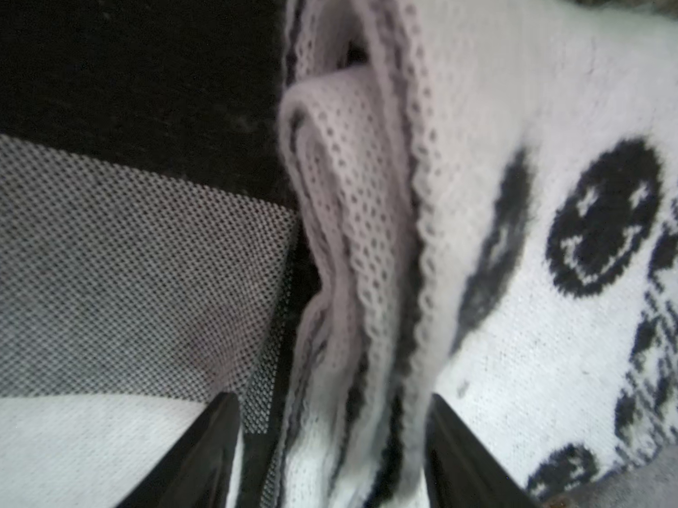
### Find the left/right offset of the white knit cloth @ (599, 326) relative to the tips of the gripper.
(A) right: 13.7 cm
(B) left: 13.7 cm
A

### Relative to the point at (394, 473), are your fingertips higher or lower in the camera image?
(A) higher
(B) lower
A

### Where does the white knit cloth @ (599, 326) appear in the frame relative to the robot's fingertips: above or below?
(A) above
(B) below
A

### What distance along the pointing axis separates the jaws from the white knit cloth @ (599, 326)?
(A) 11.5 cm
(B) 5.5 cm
B

